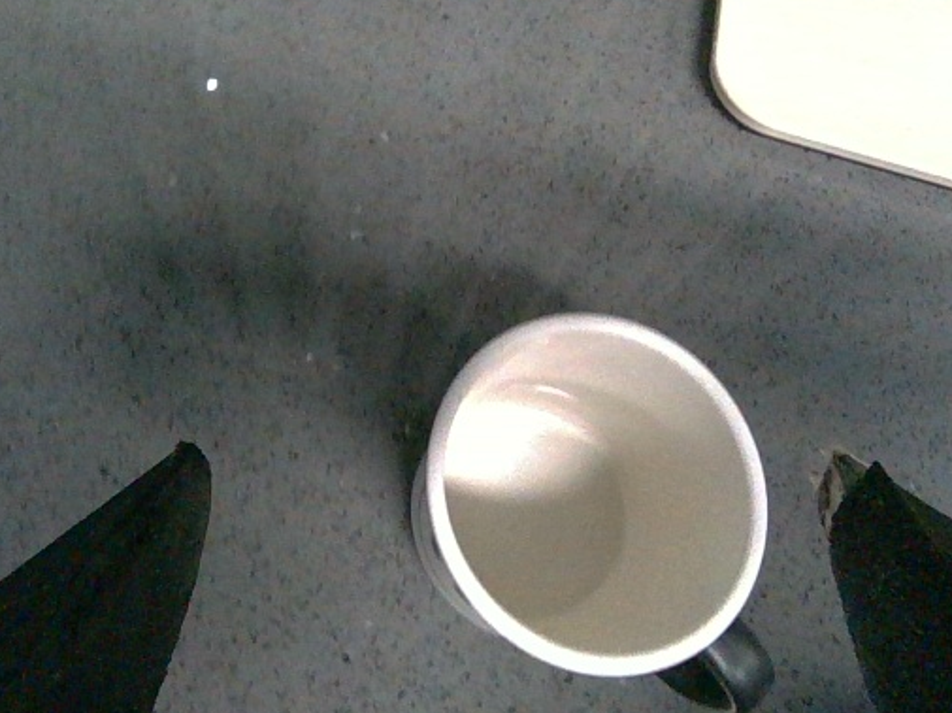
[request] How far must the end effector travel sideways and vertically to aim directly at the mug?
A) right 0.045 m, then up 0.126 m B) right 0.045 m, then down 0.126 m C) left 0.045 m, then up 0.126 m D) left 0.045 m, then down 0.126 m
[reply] B) right 0.045 m, then down 0.126 m
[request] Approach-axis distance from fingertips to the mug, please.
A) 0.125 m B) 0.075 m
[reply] A) 0.125 m
